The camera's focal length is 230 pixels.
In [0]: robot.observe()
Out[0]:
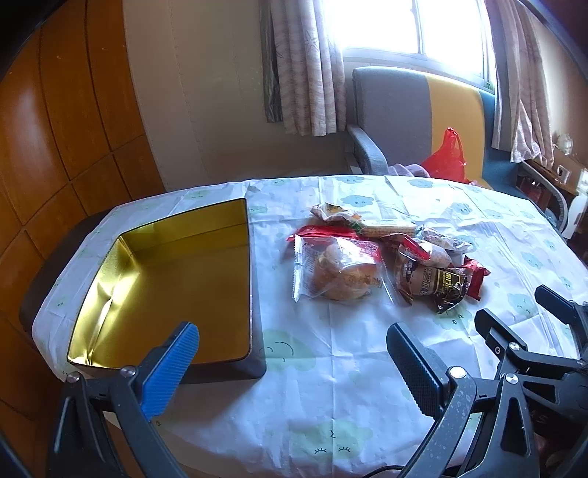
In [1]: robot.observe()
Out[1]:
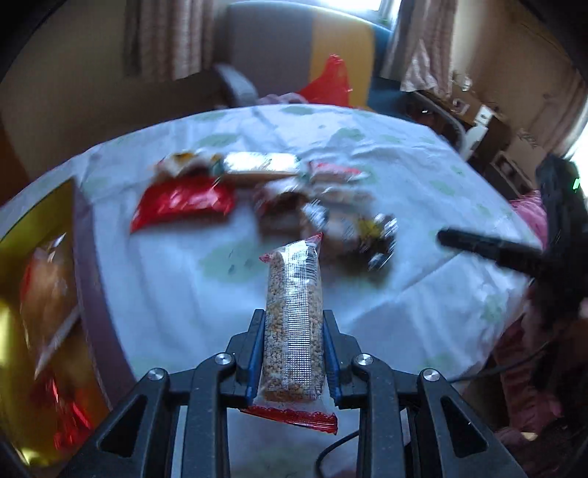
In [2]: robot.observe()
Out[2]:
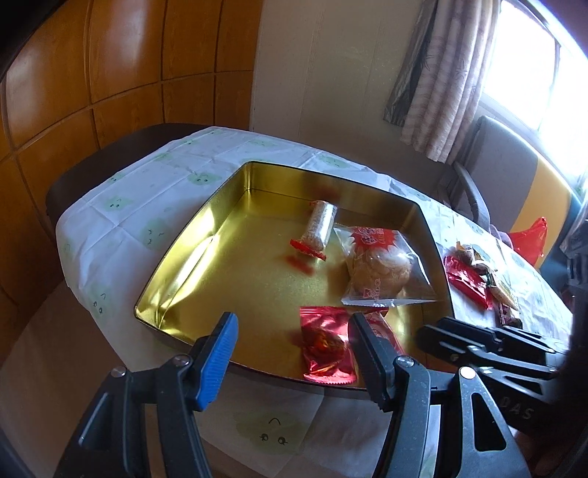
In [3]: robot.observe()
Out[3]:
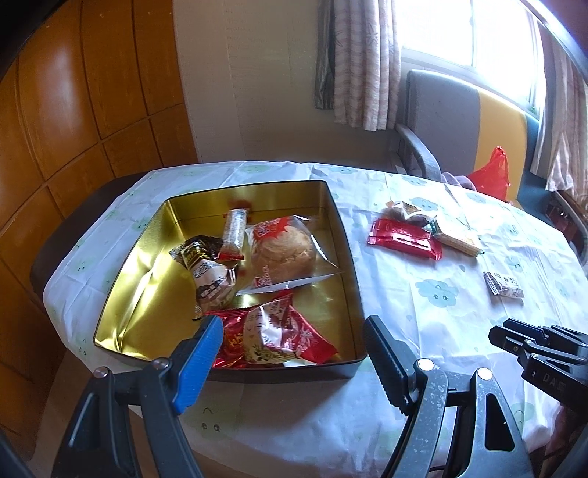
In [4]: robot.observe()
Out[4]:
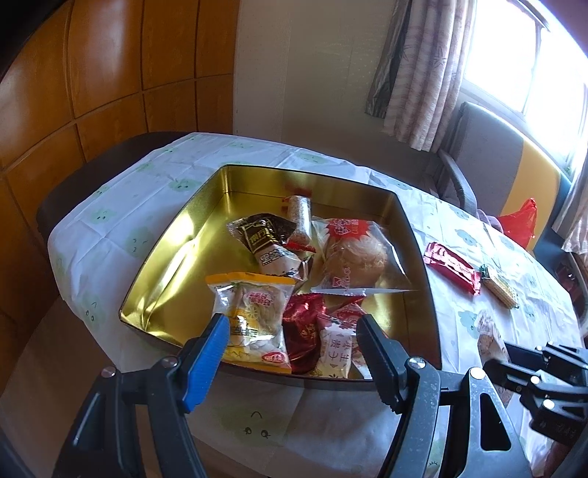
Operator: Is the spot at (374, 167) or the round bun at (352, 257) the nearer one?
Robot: the round bun at (352, 257)
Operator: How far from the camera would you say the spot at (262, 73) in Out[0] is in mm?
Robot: about 1002 mm
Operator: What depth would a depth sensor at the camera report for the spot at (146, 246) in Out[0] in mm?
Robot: about 386 mm
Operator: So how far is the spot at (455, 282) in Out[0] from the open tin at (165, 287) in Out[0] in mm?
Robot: about 409 mm
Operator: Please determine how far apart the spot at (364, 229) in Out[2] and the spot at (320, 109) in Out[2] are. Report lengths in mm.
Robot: about 1351 mm
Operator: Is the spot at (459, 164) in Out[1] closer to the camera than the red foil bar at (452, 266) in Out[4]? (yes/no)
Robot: no
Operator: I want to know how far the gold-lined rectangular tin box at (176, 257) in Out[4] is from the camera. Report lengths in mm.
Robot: about 245 mm
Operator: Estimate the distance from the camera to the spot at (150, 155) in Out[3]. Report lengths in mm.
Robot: about 1130 mm
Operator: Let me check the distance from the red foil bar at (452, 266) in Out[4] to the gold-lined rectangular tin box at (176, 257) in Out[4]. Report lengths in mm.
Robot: about 384 mm
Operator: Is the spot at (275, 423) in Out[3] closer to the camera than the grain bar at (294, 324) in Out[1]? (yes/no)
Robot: no
